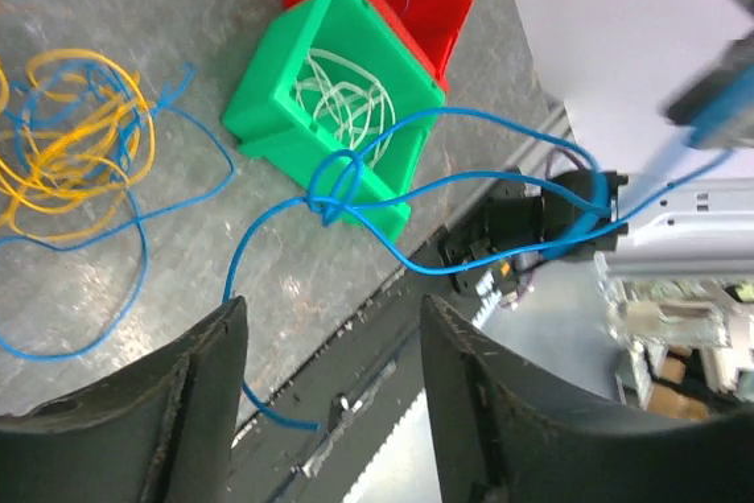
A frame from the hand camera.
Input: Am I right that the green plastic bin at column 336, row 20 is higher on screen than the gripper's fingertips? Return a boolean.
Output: true
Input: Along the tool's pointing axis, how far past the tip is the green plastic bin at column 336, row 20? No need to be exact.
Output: about 28 centimeters
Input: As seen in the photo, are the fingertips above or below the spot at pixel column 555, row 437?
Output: above
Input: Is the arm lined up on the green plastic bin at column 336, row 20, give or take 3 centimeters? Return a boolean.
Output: false
